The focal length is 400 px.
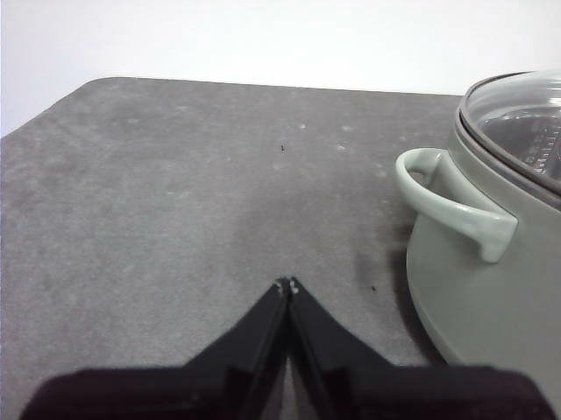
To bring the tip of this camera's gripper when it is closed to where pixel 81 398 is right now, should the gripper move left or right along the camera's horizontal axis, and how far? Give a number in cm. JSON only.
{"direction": "left", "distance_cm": 2.7}

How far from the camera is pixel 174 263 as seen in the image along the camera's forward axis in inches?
12.30

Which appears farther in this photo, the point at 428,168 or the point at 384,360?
the point at 428,168

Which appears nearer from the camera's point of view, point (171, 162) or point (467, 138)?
point (467, 138)

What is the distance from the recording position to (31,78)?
0.720m

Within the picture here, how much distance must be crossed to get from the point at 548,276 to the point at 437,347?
0.303ft

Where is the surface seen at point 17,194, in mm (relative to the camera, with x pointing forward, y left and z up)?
(382, 258, 15)

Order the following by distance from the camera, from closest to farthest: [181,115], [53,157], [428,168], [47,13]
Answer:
[428,168], [53,157], [181,115], [47,13]

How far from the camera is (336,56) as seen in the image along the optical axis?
71.3 centimetres

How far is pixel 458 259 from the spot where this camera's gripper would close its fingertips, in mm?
118

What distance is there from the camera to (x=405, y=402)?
5.2 centimetres

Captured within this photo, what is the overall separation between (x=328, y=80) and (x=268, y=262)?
510 mm

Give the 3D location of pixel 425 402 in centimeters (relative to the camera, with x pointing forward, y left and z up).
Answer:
(5.2, -1.8, -2.5)

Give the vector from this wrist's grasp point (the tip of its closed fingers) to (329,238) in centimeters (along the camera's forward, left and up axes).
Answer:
(21.9, -3.7, 0.2)

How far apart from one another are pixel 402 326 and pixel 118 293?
0.655 ft

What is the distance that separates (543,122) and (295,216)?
210 millimetres

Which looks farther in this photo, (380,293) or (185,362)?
(380,293)

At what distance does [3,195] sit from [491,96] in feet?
1.393

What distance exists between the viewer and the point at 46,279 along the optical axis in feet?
0.953

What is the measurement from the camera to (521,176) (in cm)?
17.2

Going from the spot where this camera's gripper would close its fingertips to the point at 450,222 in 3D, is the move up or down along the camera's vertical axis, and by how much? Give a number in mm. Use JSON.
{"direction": "up", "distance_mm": 21}

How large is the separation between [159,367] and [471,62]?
0.727 metres

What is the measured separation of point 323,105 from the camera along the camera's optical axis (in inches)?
25.84

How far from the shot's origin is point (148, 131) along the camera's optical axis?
0.526 m

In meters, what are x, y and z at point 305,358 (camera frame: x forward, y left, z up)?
(0.090, -0.004, -0.033)

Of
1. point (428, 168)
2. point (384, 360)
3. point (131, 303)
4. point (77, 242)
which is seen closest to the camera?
point (384, 360)

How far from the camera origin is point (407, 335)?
0.267 m
